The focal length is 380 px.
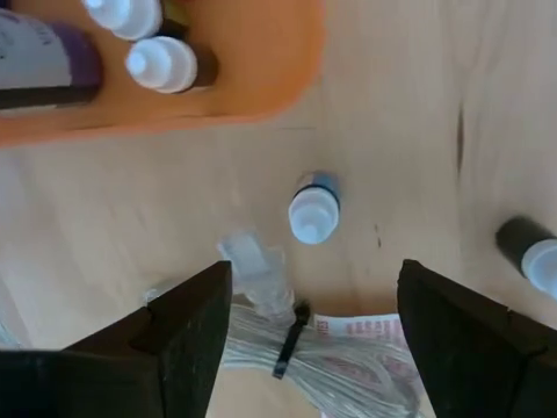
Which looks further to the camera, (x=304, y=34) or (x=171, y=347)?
(x=304, y=34)

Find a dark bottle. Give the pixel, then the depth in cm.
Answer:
(549, 260), 12.7 cm

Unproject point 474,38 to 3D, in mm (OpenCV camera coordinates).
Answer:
(73, -64, 139)

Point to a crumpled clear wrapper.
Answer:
(297, 355)

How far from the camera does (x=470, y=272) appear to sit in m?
0.17

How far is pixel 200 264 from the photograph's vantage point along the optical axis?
0.18 m

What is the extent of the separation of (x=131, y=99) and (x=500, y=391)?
0.16 metres

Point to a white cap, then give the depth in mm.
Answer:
[315,214], 122 mm

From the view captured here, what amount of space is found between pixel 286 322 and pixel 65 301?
4.83 inches

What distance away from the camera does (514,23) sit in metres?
0.14

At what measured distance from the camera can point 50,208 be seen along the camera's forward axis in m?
0.19

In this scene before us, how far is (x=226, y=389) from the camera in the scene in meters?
0.20

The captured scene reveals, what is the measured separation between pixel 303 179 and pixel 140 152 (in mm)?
74

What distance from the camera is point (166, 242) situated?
0.597ft

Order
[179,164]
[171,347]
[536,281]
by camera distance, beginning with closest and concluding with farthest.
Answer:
1. [171,347]
2. [536,281]
3. [179,164]

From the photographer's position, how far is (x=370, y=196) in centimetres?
16.1

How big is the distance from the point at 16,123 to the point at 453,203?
0.661 ft

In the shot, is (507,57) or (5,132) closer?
(507,57)

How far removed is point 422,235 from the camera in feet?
0.54

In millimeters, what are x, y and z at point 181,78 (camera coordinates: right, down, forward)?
(-32, -43, 123)
